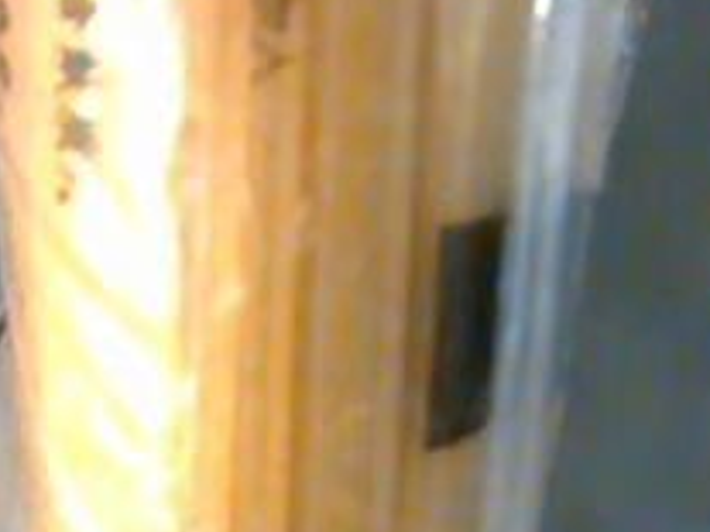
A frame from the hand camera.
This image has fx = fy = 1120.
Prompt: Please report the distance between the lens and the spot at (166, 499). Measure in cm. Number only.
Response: 7.2

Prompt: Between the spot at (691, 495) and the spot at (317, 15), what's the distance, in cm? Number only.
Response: 28.1

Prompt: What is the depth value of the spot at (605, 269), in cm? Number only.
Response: 33.5

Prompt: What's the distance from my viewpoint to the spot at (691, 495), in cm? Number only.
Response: 31.7

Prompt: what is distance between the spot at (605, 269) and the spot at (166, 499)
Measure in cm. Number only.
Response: 27.7

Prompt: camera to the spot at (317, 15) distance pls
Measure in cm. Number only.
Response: 6.3

